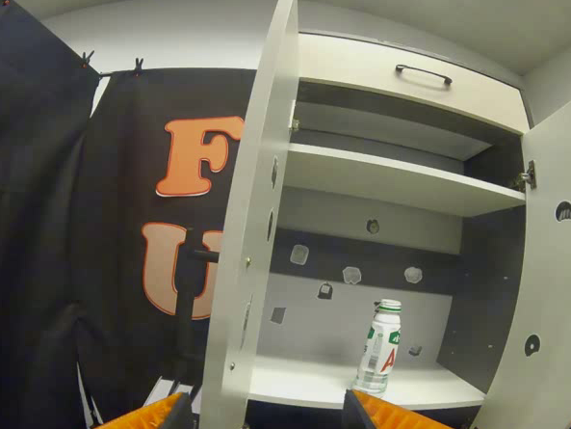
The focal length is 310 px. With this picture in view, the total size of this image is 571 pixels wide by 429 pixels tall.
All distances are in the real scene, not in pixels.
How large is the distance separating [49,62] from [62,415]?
1.402 m

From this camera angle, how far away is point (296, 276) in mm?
733

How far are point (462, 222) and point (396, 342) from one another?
478mm

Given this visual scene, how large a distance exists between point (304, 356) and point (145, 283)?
1.856 feet

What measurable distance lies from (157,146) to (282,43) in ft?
2.811

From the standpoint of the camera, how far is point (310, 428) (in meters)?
0.526

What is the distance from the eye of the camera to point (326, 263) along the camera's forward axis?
739mm

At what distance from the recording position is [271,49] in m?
0.249

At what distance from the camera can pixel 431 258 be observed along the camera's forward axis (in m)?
0.741

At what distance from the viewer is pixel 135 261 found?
90.2 cm

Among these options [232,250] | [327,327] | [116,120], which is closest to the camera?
[232,250]

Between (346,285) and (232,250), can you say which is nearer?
(232,250)

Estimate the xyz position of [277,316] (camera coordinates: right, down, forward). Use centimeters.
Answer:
(-1.8, 28.3, 71.5)

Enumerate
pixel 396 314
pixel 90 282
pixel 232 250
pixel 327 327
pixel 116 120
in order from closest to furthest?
pixel 232 250, pixel 396 314, pixel 327 327, pixel 90 282, pixel 116 120

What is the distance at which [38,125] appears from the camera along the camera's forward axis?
0.717 metres

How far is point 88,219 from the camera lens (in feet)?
2.913

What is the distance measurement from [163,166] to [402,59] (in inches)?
31.59

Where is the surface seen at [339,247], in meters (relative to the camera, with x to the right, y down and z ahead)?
(0.133, 0.090, 0.746)

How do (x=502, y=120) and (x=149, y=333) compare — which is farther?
(x=149, y=333)

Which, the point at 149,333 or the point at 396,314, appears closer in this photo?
the point at 396,314

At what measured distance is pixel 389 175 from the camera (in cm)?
56.0

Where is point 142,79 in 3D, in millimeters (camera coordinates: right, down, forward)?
(-577, -657, 1070)

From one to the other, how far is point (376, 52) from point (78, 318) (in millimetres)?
1186
